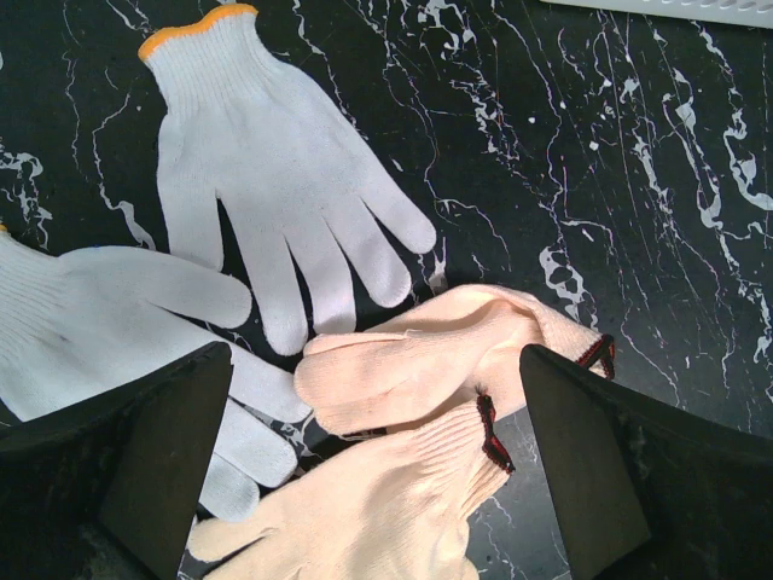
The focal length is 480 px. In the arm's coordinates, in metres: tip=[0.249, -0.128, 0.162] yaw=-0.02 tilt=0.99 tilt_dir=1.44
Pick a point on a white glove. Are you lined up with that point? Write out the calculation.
White glove: at (254, 138)
Spot straight below the gripper: (341, 350)
Gap right in the picture ≈ -0.055 m
Gap up in the picture ≈ 0.131 m
Picture right, in the arm's axes = (cos(yaw), sin(yaw)) = (cos(-0.02), sin(-0.02)) = (1.000, -0.020)
Picture up, in the arm's axes = (-sin(yaw), cos(yaw)) = (0.020, 1.000)
Move = gap right × picture right + gap up × picture up = -0.055 × (1.000, -0.020) + 0.131 × (0.020, 1.000) = (-0.052, 0.132) m
New position = tip + move = (0.249, -0.128) + (-0.052, 0.132) = (0.197, 0.004) m
Distance to move = √((-0.052)² + 0.132²) = 0.142 m
Lined up (within 0.02 m)? 0.142 ≥ 0.02, so no
